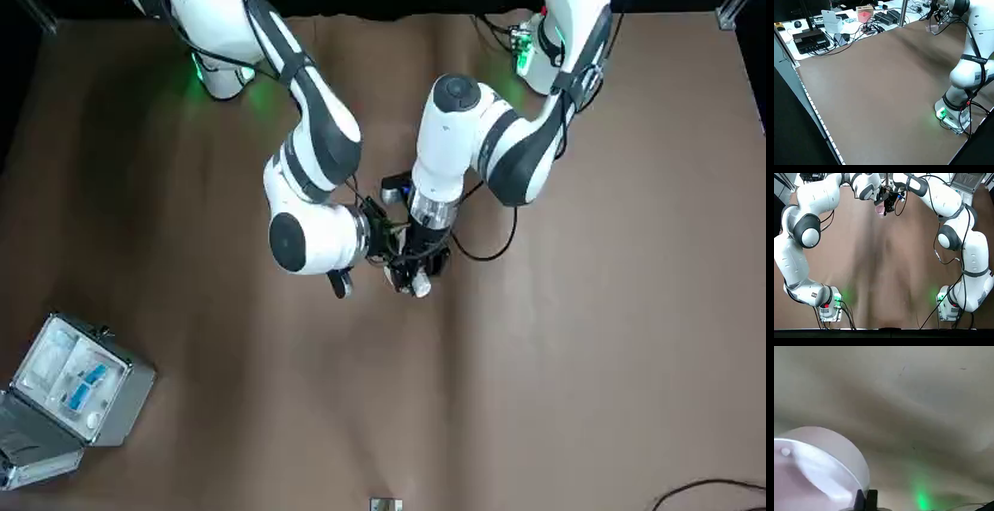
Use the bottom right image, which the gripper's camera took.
Of the point at column 977, row 352 and the point at column 791, row 506, the one nearer the lens is the point at column 791, row 506.
As the crow flies, the point at column 854, row 399 to the point at column 791, row 506 is 20.9 cm.
By my estimate, the pink bowl at pixel column 796, row 477 is 19.3 cm from the camera.
The point at column 970, row 507 and the pink bowl at pixel column 796, row 477 sit about 76.7 cm from each other.
